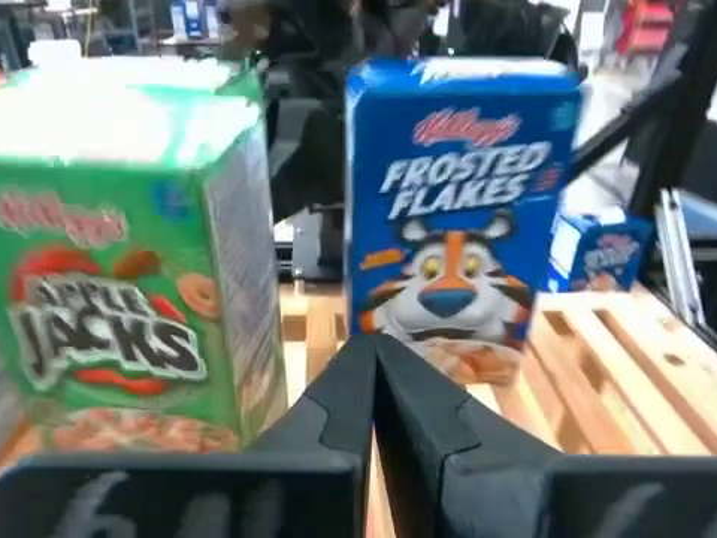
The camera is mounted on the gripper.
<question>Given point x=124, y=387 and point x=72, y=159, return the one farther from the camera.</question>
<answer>Probably point x=124, y=387.</answer>
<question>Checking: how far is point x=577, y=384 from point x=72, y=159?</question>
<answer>Just about 20.6 cm.</answer>
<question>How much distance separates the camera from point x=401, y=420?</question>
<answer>Around 7.6 cm.</answer>
